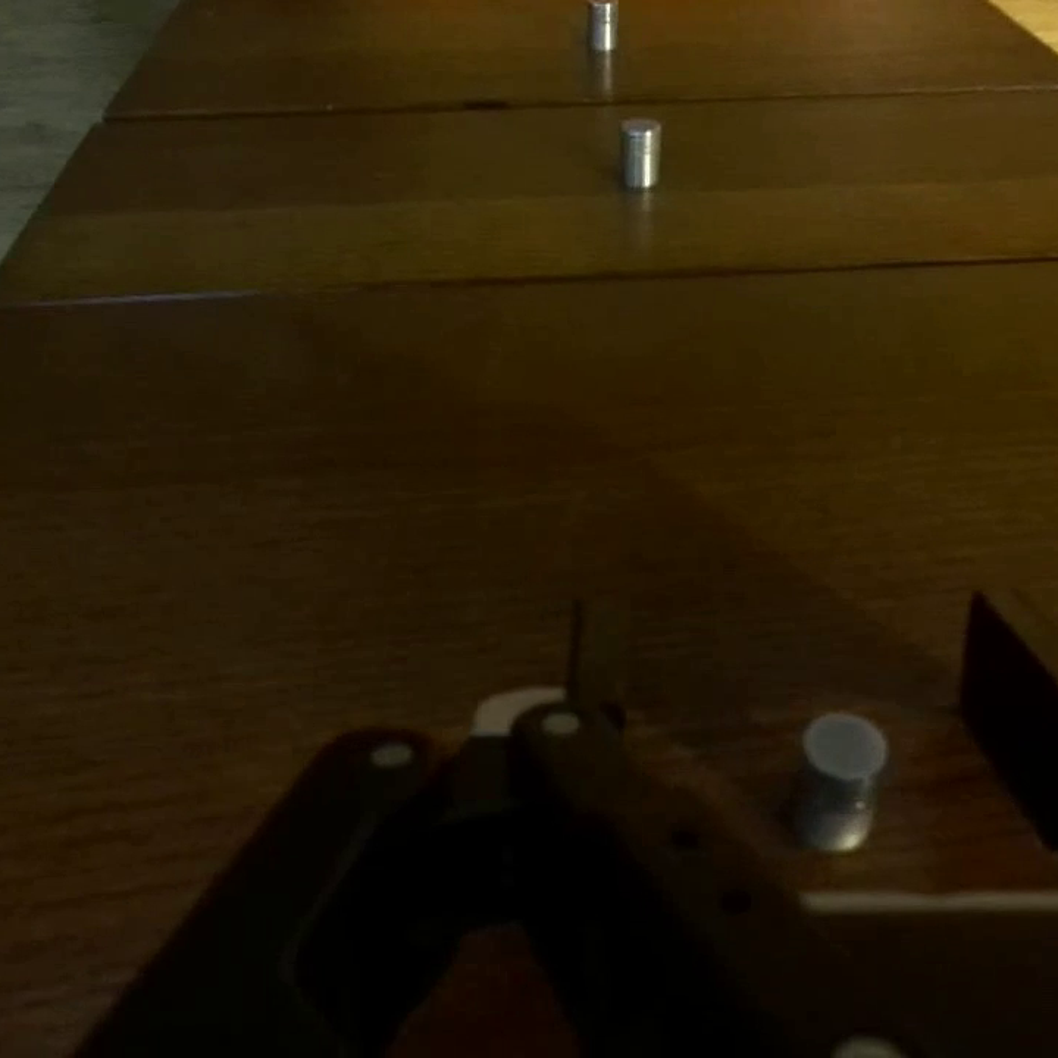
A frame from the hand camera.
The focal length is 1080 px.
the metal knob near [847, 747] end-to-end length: 0.019 meters
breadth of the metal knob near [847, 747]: 0.010 meters
